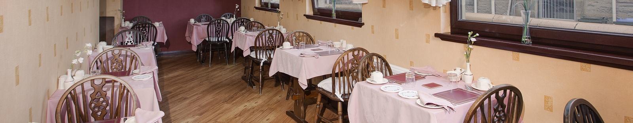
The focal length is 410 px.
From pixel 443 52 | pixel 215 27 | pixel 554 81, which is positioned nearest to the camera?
pixel 554 81

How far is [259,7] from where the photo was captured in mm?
7395

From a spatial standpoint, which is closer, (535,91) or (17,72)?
(17,72)

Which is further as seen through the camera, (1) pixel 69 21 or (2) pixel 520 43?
(1) pixel 69 21

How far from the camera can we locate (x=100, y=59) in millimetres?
3295

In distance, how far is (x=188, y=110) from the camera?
4.07 m

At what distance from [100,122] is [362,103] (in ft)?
4.76

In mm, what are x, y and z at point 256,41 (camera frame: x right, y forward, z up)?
(-665, 4531, 225)

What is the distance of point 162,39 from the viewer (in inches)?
278

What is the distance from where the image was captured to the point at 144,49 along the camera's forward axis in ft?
13.8

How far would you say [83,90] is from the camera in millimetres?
2223

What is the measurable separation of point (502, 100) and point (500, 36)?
917mm

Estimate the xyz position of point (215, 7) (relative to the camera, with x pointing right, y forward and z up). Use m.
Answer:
(-2.06, 8.41, 1.10)

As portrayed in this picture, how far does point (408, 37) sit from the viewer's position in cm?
334

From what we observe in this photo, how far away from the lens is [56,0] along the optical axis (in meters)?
2.57

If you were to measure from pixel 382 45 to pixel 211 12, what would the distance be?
548 cm

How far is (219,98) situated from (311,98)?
124cm

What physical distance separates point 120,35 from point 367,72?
4.43 metres

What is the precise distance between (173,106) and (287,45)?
1.34 m

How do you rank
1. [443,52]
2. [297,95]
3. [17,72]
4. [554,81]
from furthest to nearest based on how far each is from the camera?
1. [297,95]
2. [443,52]
3. [554,81]
4. [17,72]

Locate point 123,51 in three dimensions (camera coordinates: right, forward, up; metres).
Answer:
(-1.87, 3.97, 0.09)

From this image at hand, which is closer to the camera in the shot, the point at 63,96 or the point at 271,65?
the point at 63,96

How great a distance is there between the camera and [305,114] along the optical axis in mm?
3676
